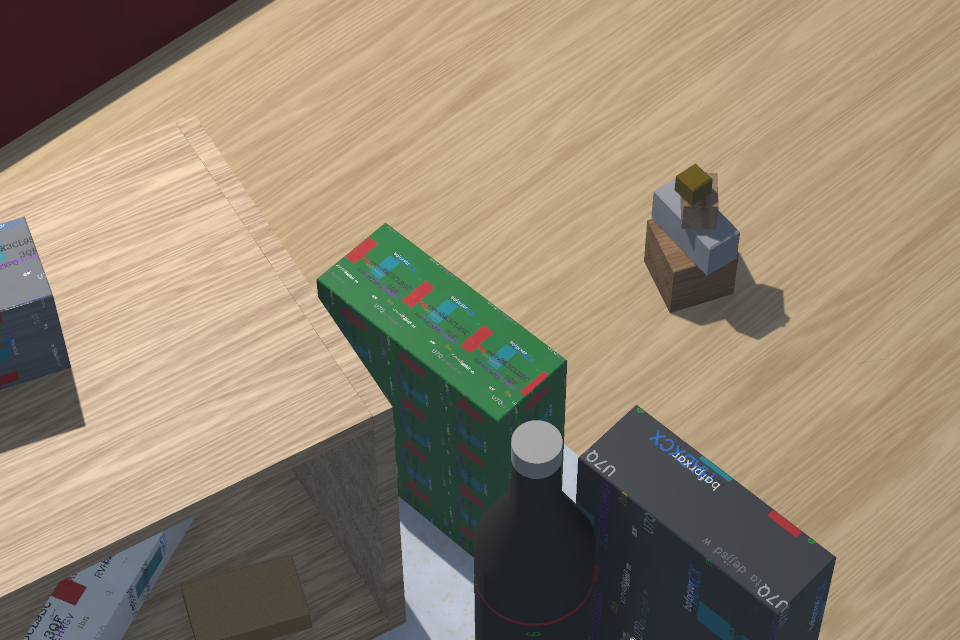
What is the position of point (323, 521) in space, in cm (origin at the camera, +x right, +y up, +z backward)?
(-11.1, -14.3, -172.7)

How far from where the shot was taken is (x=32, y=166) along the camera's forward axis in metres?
1.935

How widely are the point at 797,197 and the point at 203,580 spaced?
569 mm

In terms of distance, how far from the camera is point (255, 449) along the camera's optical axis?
1.457 metres

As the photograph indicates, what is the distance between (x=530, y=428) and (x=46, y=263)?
0.338m

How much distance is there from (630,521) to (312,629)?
276mm

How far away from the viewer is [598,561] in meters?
1.592

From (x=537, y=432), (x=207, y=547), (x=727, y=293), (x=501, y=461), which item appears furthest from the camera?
(x=727, y=293)

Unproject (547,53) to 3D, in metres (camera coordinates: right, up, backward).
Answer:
(0.055, 0.219, -2.001)

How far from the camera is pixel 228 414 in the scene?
4.829ft

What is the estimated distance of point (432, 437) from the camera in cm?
164.3

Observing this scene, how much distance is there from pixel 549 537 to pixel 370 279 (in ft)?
0.793

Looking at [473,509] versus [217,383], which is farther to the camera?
[473,509]

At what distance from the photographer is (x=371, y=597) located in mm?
1691

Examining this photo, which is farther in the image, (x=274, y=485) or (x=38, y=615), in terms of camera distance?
(x=274, y=485)

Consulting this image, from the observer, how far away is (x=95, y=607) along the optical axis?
64.66 inches

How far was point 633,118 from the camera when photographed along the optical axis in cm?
195.9

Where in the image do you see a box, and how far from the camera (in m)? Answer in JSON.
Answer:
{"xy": [443, 376], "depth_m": 1.571}
